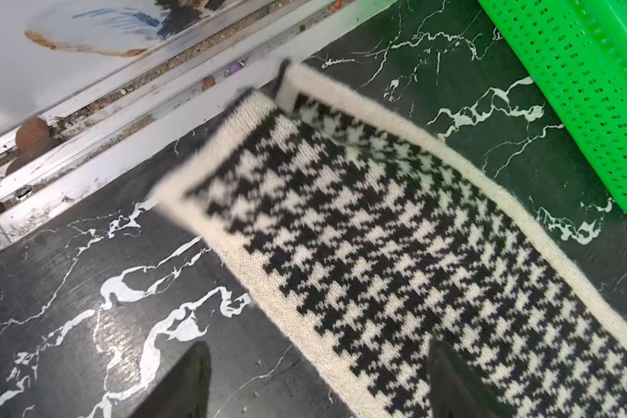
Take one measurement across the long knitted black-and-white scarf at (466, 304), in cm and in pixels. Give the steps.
Real size ≈ 19.1 cm
Edges: (354, 412), (544, 230)
Size in pixels = √((544 - 354)² + (412 - 230)²) = 263 px
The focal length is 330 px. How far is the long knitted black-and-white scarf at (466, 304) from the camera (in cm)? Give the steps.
Depth = focal length × real size / size in pixels = 330 × 19.1 / 263 = 24.0 cm
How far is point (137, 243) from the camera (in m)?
0.212
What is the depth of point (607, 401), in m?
0.253
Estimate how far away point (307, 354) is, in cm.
22.2
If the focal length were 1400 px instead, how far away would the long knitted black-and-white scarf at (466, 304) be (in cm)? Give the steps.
Depth = focal length × real size / size in pixels = 1400 × 19.1 / 263 = 101.7 cm
